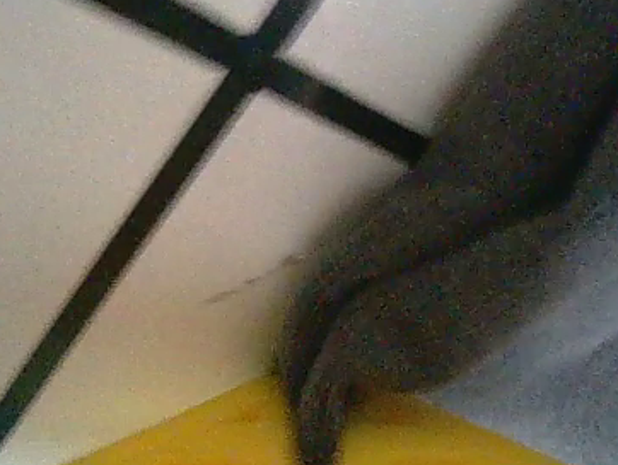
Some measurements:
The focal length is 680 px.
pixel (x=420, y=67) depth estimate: 0.066m
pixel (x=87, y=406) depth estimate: 0.081m
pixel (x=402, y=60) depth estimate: 0.064m
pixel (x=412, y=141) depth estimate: 0.073m
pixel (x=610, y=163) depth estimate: 0.080m
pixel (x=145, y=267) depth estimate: 0.067m
